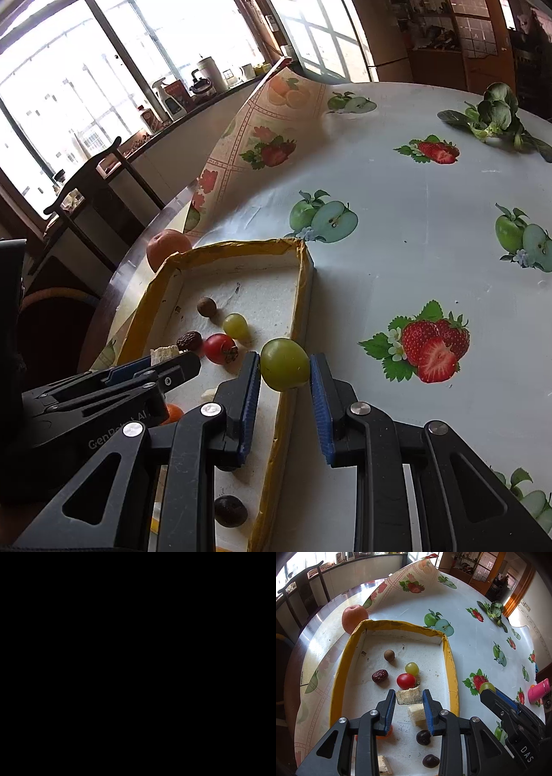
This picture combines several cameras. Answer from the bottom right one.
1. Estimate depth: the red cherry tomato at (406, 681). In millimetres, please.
172 mm
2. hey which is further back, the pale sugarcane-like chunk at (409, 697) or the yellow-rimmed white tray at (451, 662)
The yellow-rimmed white tray
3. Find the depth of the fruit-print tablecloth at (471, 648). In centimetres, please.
26.6 cm
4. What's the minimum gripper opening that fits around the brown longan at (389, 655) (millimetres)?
21 mm
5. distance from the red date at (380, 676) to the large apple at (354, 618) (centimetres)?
14.2 cm
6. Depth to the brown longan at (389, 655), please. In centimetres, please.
19.5 cm
